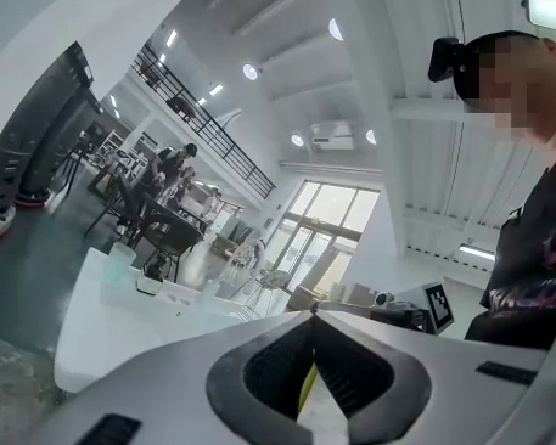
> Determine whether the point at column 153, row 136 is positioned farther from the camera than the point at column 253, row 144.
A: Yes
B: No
B
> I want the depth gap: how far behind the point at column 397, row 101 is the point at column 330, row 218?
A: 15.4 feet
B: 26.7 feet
A
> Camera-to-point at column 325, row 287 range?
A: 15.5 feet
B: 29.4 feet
A
